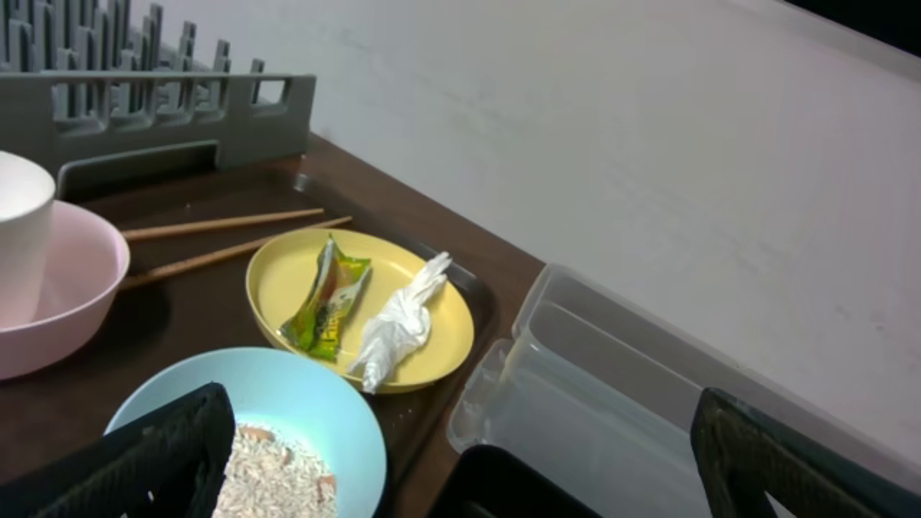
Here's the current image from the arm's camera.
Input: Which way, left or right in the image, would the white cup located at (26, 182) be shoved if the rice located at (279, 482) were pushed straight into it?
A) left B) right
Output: A) left
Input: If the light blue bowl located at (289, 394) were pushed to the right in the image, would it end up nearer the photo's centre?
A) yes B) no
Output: A) yes
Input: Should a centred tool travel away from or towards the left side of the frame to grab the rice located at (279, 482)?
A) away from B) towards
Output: B) towards
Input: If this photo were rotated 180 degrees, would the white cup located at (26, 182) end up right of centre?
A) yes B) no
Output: A) yes
